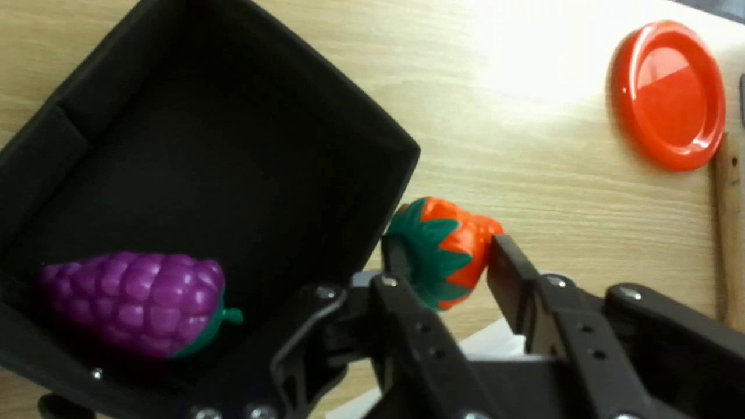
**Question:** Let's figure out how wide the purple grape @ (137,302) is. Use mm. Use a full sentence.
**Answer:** The estimated width of the purple grape @ (137,302) is 41 mm.

